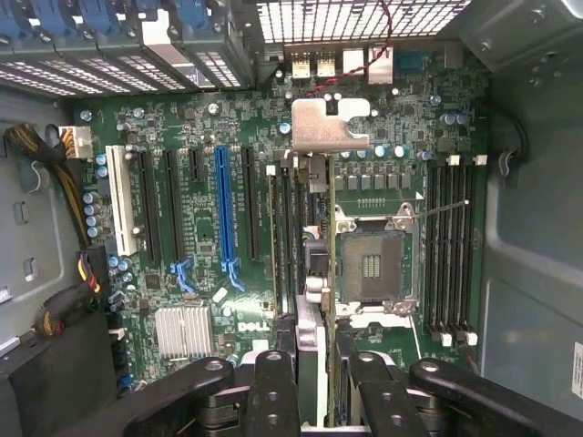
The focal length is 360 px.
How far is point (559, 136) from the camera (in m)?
0.20
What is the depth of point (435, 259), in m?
0.29
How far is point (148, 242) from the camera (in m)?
0.28
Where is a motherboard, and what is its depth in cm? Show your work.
Position in the image: (223, 222)
Endpoints: (89, 228), (483, 205)
Span in pixels = sqrt((483 - 89)^2 + (228 - 205)^2) = 395 px
Physical span: about 31.6 cm
Depth = focal length * physical span / span in pixels = 360 * 31.6 / 395 = 28.8 cm
